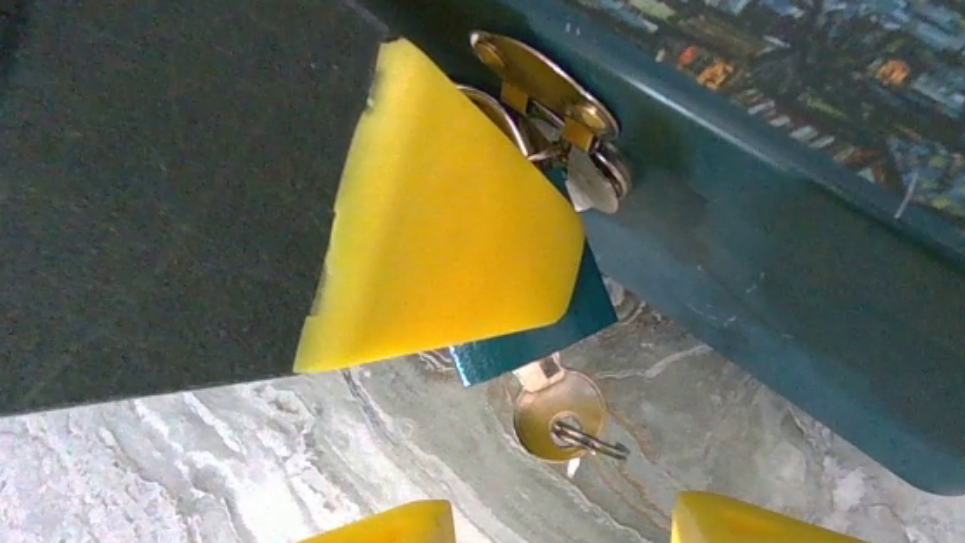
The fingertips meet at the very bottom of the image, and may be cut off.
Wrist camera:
**Question:** Please estimate how far the brass-coloured key @ (557, 415) lies ahead of the gripper tips along its pointing axis.
**Answer:** 6.0 cm

